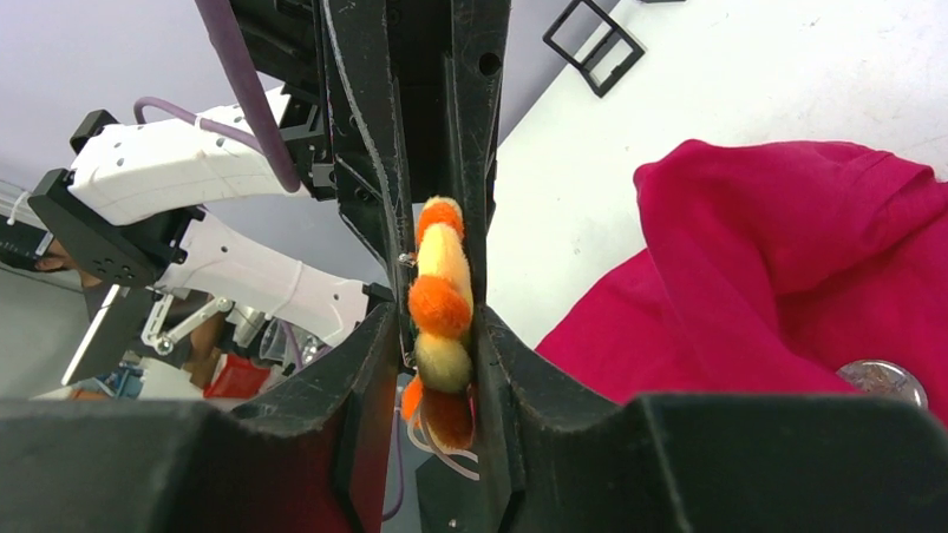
**Question:** In the image, to move the round mottled metal disc seen at (876, 376) to the red cloth seen at (783, 284), is the direction down or up?
[1] up
[2] down
**Answer:** 1

**Question:** The camera is staying still. Which way should the round mottled metal disc seen at (876, 376) move so it's centred from side to side in the photo?
[1] right
[2] left
**Answer:** 2

**Question:** Is the red cloth seen at (783, 284) currently left of the gripper?
[1] Yes
[2] No
**Answer:** 2

